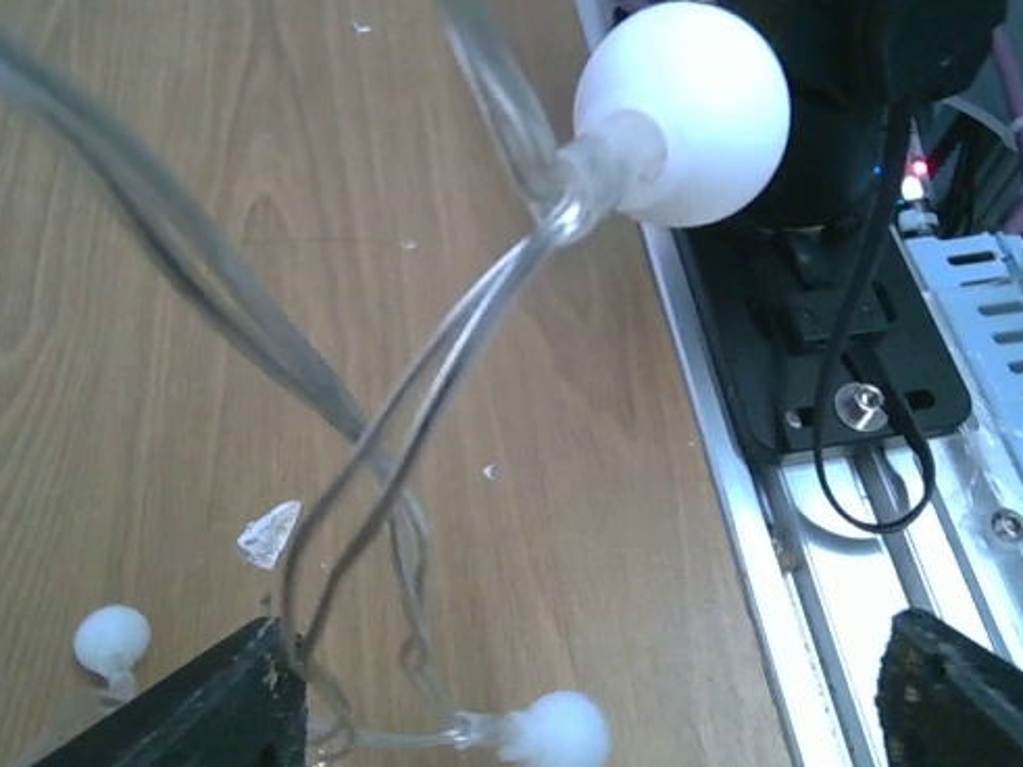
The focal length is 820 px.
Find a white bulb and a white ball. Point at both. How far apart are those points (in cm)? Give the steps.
White bulb: pixel (557, 738), depth ~ 19.5 cm
White ball: pixel (113, 636), depth ~ 19.9 cm
Offset in the image plane ~ 11.2 cm
Depth offset = 19.9 - 19.5 = 0.4 cm
Straight-line distance = sqrt(offset in the image plane**2 + depth offset**2) = sqrt(11.2**2 + 0.4**2) = 11.2 cm
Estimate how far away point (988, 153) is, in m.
0.30
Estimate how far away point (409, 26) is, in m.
0.33
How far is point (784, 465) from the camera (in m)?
0.23
